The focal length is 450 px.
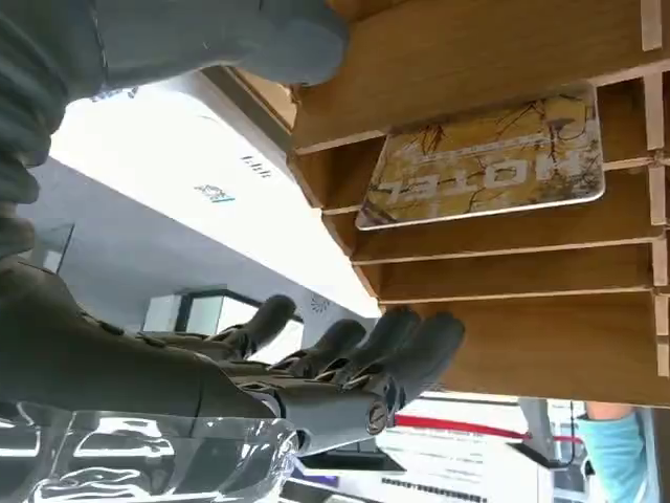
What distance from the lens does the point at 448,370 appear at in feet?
0.71

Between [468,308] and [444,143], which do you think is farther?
[468,308]

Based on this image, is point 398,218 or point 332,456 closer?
point 398,218

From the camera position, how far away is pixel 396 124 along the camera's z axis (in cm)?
13.1

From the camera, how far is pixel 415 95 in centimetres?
13.1

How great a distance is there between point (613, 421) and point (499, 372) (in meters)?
0.74

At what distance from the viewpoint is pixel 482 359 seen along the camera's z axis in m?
0.21

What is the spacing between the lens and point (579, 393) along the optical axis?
18.6cm

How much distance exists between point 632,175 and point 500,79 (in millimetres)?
58

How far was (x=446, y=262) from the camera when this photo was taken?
18.5 cm

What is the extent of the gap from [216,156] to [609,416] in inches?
32.01

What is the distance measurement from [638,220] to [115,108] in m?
0.24

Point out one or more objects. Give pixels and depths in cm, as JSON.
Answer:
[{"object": "gold card printed HOTEL", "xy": [484, 159], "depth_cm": 10.7}]

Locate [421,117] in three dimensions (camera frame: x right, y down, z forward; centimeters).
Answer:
(2.4, -3.7, 12.7)

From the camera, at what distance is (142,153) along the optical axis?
0.28 meters

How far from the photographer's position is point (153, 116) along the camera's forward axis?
235mm

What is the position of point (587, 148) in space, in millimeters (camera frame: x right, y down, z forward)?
(54, -22, 94)

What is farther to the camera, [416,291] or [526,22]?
[416,291]
